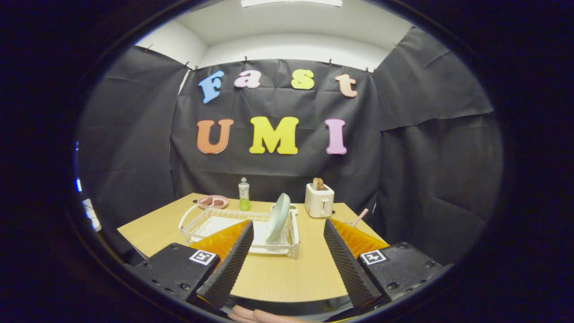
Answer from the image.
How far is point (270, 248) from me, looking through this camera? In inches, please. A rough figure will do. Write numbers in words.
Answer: fifteen inches
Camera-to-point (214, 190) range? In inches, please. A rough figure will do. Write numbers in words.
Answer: thirty-nine inches
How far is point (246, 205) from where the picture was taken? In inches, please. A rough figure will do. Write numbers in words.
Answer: thirty-one inches
